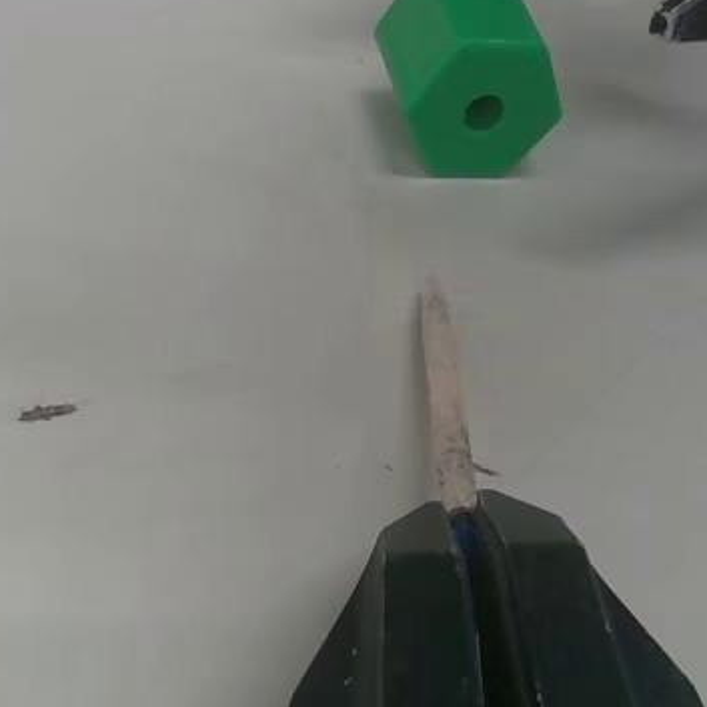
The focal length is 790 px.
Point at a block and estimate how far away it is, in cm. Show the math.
Pixel: (467, 75)
Opposite edges: (395, 95), (545, 45)
Size in pixels = √((545 − 395)² + (95 − 45)²) = 158 px
Physical size ≈ 2.8 cm
Distance from the camera = focal length × physical size / size in pixels = 790 × 2.8 / 158 = 14.0 cm
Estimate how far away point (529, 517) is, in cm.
8.4
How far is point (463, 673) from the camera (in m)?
0.063
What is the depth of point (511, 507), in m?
0.086
